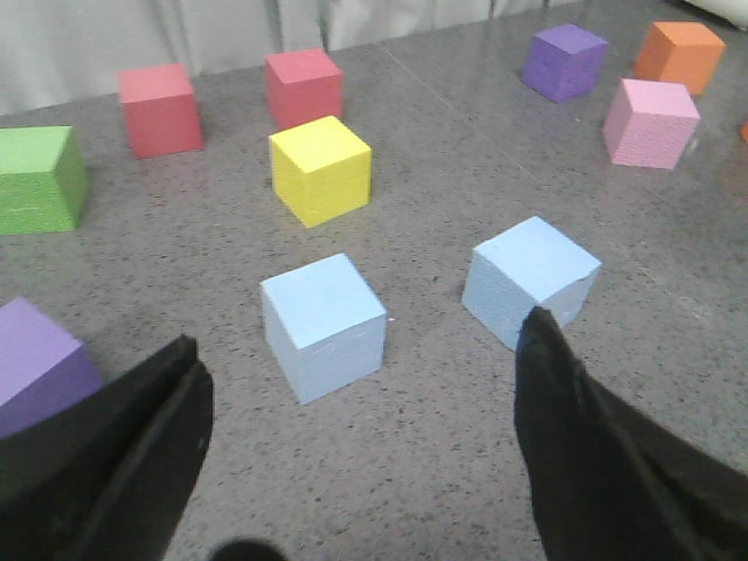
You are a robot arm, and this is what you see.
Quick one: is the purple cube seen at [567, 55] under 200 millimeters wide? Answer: yes
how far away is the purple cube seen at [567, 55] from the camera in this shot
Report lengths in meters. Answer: 0.609
